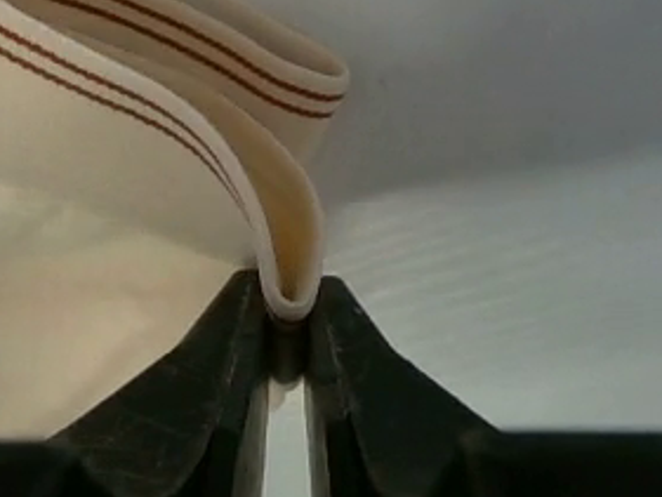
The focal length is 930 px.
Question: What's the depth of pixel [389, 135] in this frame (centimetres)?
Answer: 16.2cm

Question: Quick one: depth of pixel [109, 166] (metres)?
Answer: 0.149m

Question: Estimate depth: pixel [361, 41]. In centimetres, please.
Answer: 15.0cm

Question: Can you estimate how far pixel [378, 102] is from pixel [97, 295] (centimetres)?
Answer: 6.2cm

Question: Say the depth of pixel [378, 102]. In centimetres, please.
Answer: 15.8cm

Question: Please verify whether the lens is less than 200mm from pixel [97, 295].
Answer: Yep

